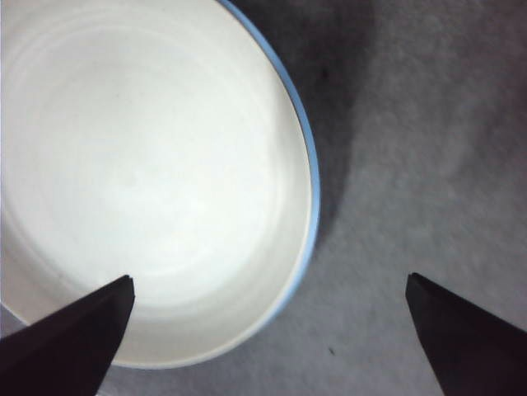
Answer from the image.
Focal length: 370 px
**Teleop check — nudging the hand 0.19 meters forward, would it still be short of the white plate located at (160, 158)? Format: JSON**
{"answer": false}

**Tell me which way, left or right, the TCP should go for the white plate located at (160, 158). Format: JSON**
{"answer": "left"}

